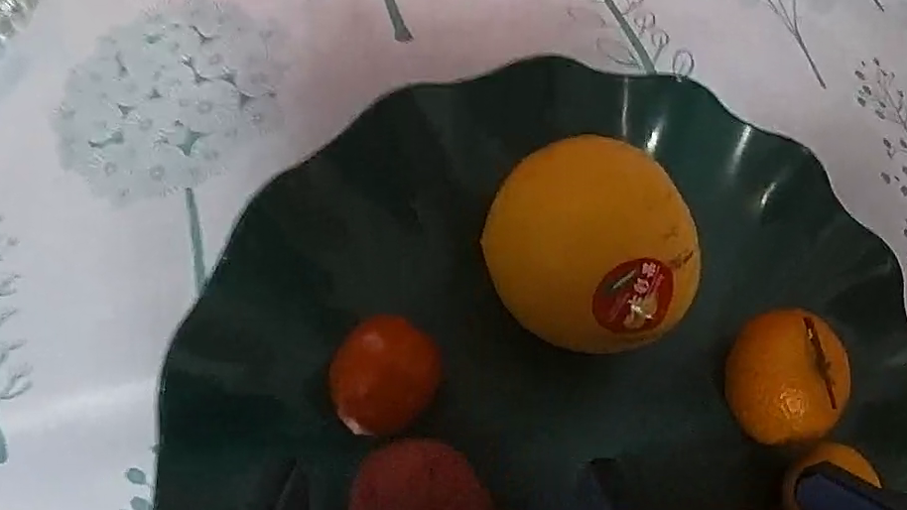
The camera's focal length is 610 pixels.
If the robot visits the dark red lychee at (421, 507) first and then the small tangerine at (785, 376), which way does it travel between them, right or left? Right.
To nest the small tangerine at (785, 376) onto the sticker at (633, 297), which horizontal direction must the small tangerine at (785, 376) move as the camera sees it: left or right? Left.
A horizontal line sweeps up the photo from the bottom edge. Which of the tomato at (383, 373) or the dark red lychee at (421, 507) does it touch first? The dark red lychee.
Between the sticker at (633, 297) and the dark red lychee at (421, 507), which has the smaller pixel column number, counting from the image's left edge: the sticker at (633, 297) or the dark red lychee at (421, 507)? The dark red lychee.
Sorting the image centre and the dark green wavy plate at (278, 284) by x descending, which comes first, the centre or the object? The centre.
